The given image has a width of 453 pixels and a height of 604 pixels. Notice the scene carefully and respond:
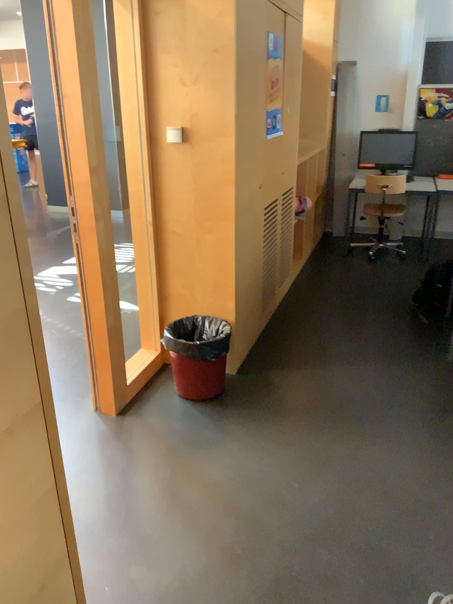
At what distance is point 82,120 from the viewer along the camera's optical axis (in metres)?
2.12

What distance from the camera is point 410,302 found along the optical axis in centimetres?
398

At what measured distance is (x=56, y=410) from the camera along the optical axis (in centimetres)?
263

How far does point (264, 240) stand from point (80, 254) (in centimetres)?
148

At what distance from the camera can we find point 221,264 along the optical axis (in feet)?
9.26

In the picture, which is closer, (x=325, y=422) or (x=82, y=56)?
(x=82, y=56)

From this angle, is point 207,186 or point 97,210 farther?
point 207,186

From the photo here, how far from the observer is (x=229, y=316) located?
2902mm

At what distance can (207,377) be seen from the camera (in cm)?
273

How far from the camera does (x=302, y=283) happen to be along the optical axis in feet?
14.8

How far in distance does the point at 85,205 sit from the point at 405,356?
2.18 metres

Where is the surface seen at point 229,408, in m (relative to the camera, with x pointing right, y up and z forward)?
(0.02, -0.60, 2.69)

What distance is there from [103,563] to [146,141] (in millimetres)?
1985

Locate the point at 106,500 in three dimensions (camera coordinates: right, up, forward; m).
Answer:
(-0.49, -0.84, 2.06)

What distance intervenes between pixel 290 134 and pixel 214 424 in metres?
2.16

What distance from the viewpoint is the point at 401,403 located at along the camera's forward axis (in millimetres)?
2721

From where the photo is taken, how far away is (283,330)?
11.8 ft

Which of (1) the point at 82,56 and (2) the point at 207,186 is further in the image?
(2) the point at 207,186

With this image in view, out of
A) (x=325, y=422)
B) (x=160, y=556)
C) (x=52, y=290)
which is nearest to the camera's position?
(x=160, y=556)

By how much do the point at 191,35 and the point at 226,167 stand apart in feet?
2.11

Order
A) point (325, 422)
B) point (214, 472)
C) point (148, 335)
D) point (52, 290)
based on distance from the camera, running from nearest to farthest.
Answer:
point (214, 472) → point (325, 422) → point (148, 335) → point (52, 290)

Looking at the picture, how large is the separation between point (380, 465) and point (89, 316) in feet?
5.03

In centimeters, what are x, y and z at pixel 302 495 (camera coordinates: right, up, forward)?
(32, -83, 209)
